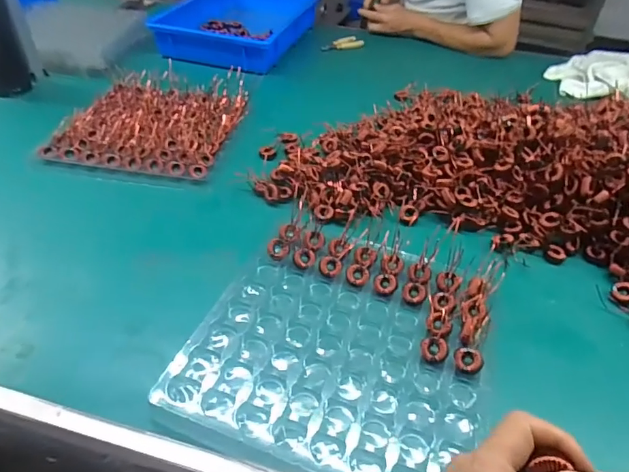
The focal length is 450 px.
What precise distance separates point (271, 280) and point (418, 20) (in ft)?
3.117

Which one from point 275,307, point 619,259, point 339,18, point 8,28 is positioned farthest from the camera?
point 339,18

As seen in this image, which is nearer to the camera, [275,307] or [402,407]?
[402,407]

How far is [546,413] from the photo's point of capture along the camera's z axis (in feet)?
1.577

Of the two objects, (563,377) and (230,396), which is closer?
(230,396)

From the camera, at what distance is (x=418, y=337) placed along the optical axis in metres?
0.474

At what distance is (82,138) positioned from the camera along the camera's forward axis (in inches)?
28.20

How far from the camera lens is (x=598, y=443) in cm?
45.7

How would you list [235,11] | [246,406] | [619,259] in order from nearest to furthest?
[246,406] → [619,259] → [235,11]

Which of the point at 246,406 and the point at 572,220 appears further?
the point at 572,220

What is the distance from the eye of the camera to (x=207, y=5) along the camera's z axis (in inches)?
48.78

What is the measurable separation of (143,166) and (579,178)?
0.621 metres

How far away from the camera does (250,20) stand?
4.274ft

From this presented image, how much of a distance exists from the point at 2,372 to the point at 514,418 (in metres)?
0.440

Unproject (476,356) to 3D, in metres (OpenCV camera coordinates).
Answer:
(0.161, 0.119, 0.446)

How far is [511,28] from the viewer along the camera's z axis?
106.3 cm

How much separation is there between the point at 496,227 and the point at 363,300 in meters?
0.249

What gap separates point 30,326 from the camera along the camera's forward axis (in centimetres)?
47.0

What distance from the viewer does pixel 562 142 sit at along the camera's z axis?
0.613 m

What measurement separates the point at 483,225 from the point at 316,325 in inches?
11.48

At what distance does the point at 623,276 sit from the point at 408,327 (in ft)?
0.975

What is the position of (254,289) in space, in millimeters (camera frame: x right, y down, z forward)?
(-68, 61, 513)

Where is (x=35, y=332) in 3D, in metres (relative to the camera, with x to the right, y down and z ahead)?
(-0.286, 0.099, 0.465)
